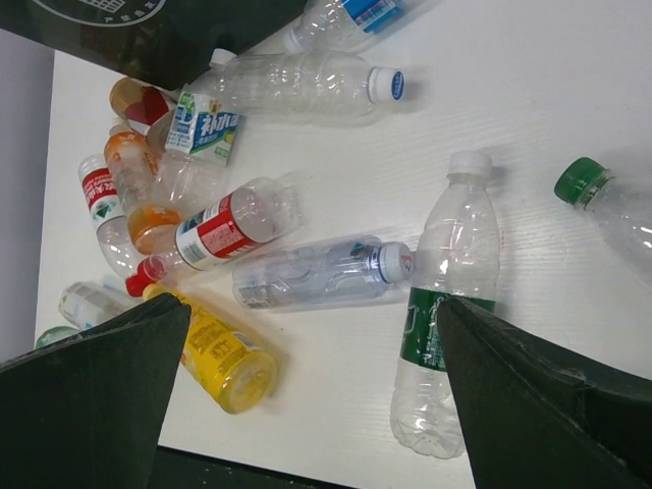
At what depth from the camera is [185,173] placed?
50.3 centimetres

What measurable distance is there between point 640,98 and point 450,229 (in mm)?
163

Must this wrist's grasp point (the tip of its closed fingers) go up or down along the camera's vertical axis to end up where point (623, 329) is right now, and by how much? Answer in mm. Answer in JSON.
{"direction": "down", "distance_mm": 41}

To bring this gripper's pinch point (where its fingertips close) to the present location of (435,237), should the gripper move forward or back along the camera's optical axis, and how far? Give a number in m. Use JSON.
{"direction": "forward", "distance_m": 0.179}

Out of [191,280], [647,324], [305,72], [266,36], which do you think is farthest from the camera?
[191,280]

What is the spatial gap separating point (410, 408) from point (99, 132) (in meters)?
0.677

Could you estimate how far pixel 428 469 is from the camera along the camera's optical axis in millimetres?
369

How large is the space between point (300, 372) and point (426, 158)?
245 mm

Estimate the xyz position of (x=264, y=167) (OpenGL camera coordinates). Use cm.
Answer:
(-7.2, 8.9, -50.8)

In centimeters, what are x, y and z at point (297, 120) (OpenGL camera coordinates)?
(-3.1, 13.7, -48.7)

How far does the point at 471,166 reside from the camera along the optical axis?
0.333m

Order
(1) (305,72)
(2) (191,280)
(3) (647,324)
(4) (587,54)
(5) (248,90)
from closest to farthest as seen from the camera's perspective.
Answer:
(3) (647,324) < (4) (587,54) < (1) (305,72) < (5) (248,90) < (2) (191,280)

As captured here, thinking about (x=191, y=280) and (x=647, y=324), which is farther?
(x=191, y=280)

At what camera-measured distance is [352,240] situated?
416mm

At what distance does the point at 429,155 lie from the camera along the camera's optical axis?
0.398 metres

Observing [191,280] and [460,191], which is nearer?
[460,191]

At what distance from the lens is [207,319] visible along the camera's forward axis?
1.531 ft

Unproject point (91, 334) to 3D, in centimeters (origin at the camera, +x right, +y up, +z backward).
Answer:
(-5.3, -2.0, -9.7)

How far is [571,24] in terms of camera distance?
34.4 cm

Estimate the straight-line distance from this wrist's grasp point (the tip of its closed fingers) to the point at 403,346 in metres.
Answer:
0.204

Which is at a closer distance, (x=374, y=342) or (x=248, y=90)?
(x=374, y=342)

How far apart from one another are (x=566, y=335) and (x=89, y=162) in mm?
626

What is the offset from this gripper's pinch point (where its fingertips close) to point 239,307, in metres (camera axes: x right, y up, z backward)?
(-0.094, -0.055, -0.357)

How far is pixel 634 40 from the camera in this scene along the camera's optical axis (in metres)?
0.319

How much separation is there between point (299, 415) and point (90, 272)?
0.450m

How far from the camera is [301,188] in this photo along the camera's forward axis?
47.5 cm
